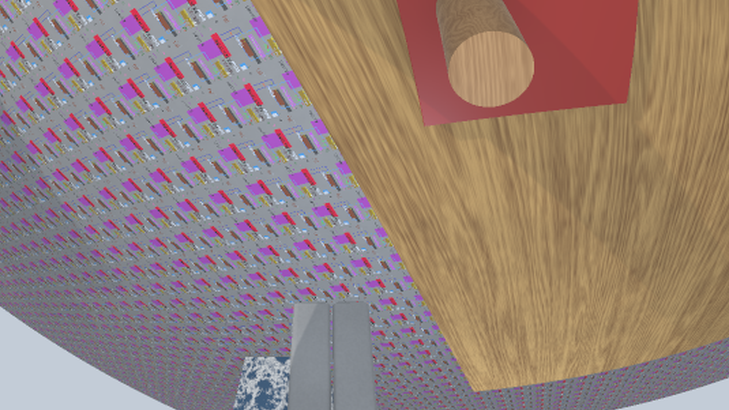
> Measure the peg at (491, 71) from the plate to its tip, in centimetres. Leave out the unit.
6.9
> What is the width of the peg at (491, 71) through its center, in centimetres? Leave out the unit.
3.8
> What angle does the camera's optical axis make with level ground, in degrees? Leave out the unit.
41
